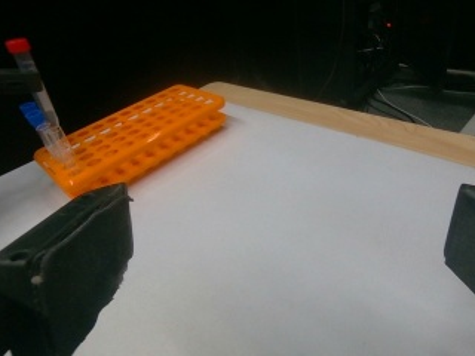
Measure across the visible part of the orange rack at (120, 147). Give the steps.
Actual size ≈ 23.8 cm
Edge pixels: (54, 180), (223, 100)
Size in the image = sqrt((223 - 54)^2 + (180 - 100)^2) = 187 px
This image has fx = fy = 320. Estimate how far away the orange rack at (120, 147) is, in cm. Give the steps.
Depth = focal length * actual size / size in the image = 320 * 23.8 / 187 = 40.7 cm
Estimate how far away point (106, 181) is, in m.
0.387
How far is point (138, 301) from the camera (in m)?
0.274
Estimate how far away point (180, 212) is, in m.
0.356
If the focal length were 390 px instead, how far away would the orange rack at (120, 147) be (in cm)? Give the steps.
Depth = focal length * actual size / size in the image = 390 * 23.8 / 187 = 49.6 cm
